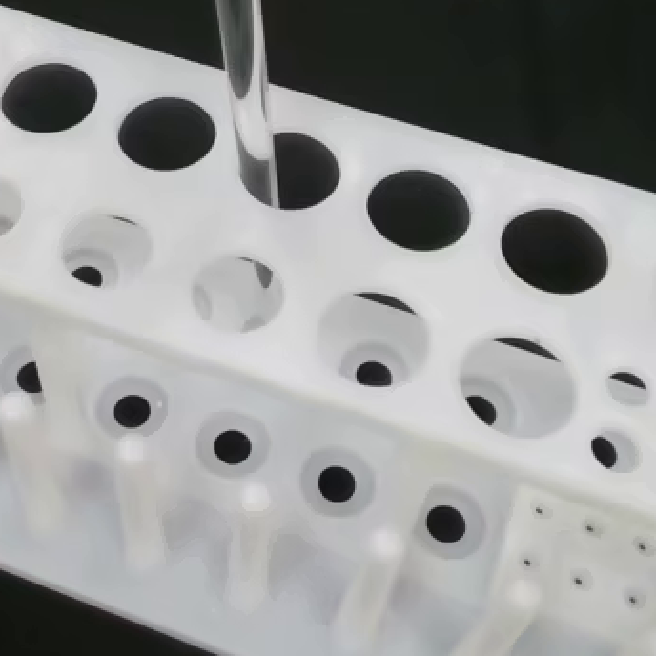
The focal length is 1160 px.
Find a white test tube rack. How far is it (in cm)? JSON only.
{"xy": [395, 401], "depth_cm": 21.9}
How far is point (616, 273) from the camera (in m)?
0.23
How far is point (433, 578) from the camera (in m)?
0.28
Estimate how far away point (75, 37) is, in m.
0.27
